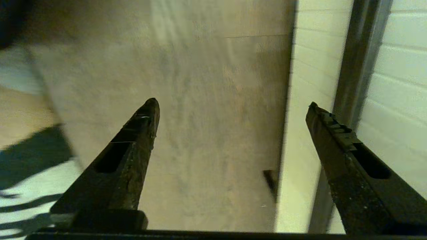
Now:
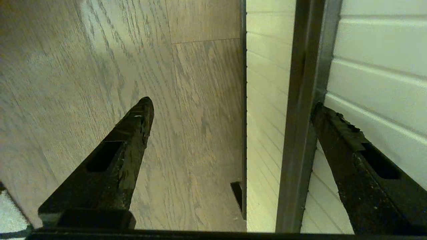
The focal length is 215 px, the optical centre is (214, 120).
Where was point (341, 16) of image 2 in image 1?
[391, 12]
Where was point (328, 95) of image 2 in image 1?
[374, 76]
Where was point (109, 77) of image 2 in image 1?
[168, 65]
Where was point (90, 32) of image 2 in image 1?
[157, 26]
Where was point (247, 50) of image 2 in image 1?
[294, 44]
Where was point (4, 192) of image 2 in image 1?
[75, 158]
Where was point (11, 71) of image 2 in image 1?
[93, 57]
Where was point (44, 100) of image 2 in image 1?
[114, 82]
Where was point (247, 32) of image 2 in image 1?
[295, 27]
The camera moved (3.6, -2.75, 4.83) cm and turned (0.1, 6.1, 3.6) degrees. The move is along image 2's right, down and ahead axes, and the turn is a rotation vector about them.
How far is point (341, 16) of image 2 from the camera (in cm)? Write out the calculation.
Match in image 1: (391, 12)
Lens distortion: small
Without the rotation = (391, 12) rotated by (-0.1, -6.1, -3.6) degrees = (349, 11)
Parallax in x = 349 − 341 = 8 px, too small to triangulate
Depth by eye ≈ 11.8 cm
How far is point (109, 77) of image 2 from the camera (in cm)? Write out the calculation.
Match in image 1: (168, 65)
Lens distortion: small
Without the rotation = (168, 65) rotated by (-0.1, -6.1, -3.6) degrees = (140, 68)
Parallax in x = 140 − 109 = 31 px
Pixels from centre = 140 − 214 = -74 px
Depth = (focal length × move right − pixels from centre × move ahead) ÷ parallax = (215 × 3.6 − (-74) × 4.83) ÷ 31 = (774 − (-357.42)) ÷ 31 = 1131.42 ÷ 31 = 36.5 cm
